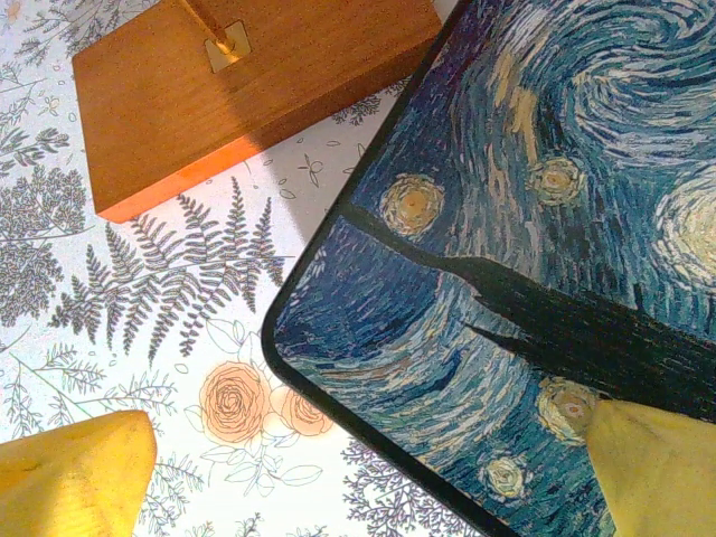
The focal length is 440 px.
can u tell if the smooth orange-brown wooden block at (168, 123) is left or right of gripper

left

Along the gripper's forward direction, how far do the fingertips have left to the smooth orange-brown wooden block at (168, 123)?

18.5 centimeters

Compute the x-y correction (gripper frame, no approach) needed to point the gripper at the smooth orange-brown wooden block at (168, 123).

11.1 centimeters left, 3.9 centimeters up

